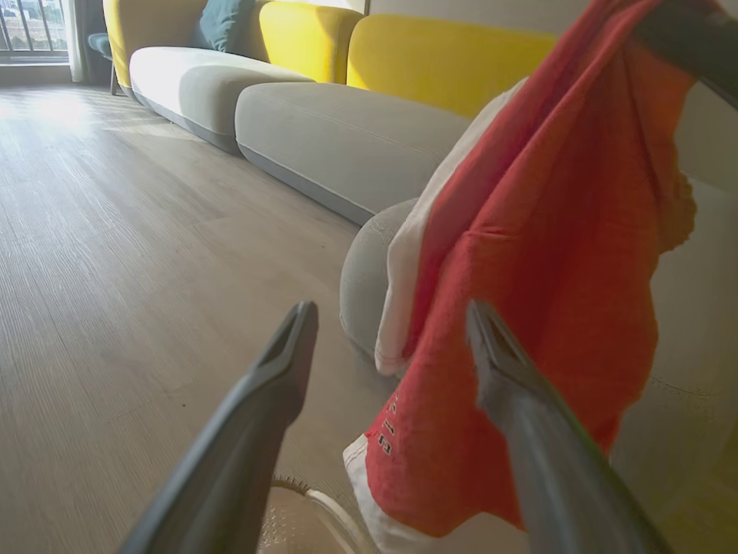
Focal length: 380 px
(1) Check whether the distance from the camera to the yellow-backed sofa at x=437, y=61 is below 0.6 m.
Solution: no
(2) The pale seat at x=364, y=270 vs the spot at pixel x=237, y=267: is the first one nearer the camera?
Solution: yes
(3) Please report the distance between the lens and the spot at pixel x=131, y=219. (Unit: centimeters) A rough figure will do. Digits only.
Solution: 119
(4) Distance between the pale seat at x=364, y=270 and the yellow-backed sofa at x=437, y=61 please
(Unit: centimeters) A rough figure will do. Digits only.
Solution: 115
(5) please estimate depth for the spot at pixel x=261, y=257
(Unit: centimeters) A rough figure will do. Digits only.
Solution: 108
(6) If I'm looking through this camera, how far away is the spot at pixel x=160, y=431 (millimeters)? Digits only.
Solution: 639
